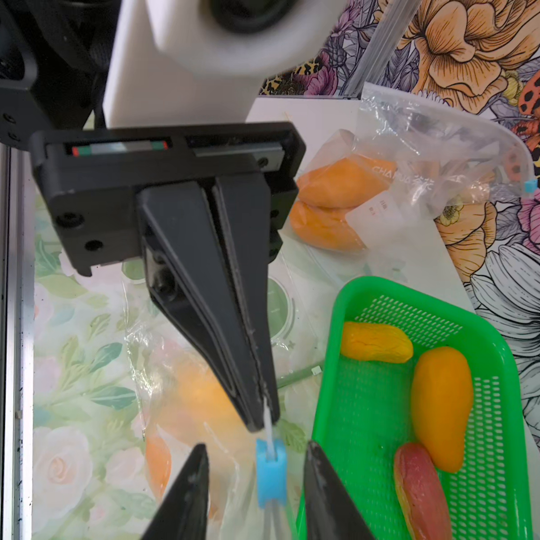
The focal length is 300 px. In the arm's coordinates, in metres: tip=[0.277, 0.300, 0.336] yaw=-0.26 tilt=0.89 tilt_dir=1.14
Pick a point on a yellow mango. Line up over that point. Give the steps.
Yellow mango: pixel (442, 387)
Spot straight below the gripper: (257, 455)
Error right in the image ≈ 0.316 m
Error up in the image ≈ 0.054 m
Image right, in the arm's axes = (cos(yaw), sin(yaw)) = (cos(-0.26), sin(-0.26)) = (0.966, -0.257)
Image up, in the arm's axes = (-sin(yaw), cos(yaw)) = (0.257, 0.966)
Move = error right × image right + error up × image up = 0.316 × (0.966, -0.257) + 0.054 × (0.257, 0.966) = (0.319, -0.029) m
Target = tip + move = (0.277, 0.300) + (0.319, -0.029) = (0.596, 0.271) m
Distance to move = √(0.319² + (-0.029)²) = 0.320 m
Lined up before the move (within 0.02 m)? 0.320 ≥ 0.02, so no
